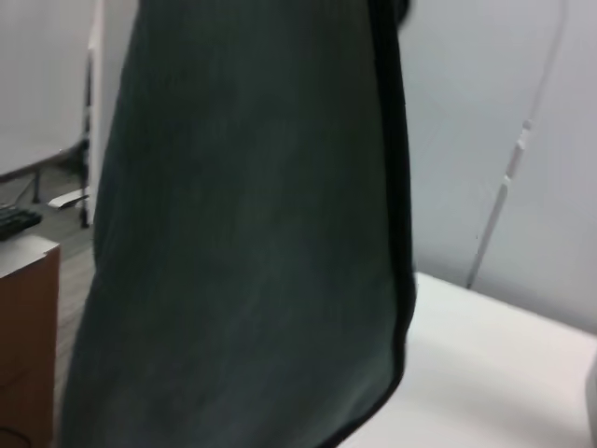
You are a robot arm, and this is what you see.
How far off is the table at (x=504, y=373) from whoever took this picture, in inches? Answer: ~26.4 inches.
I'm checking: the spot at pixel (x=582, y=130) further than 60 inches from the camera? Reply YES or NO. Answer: NO.
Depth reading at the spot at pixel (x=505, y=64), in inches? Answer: ~28.8 inches.
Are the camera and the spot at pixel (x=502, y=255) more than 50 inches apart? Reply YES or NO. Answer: NO.
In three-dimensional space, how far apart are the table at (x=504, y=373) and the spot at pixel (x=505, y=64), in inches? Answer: ~15.2 inches.
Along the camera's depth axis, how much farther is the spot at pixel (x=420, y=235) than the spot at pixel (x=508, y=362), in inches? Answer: ~6.6 inches.
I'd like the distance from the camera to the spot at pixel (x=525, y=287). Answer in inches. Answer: ~32.6 inches.
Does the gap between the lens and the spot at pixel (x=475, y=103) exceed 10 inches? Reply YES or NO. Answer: YES.
